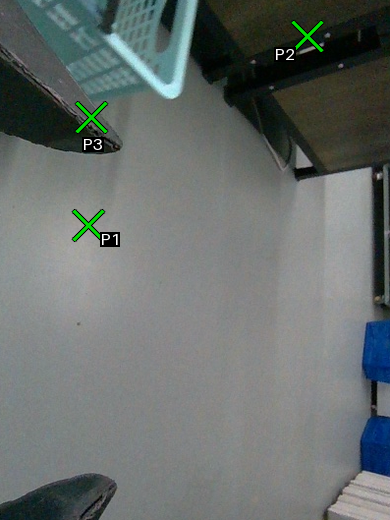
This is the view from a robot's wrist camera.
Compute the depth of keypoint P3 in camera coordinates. 8.5 cm
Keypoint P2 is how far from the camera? 99.2 cm
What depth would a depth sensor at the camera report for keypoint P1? 75.4 cm
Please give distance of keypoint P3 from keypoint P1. 69.4 cm
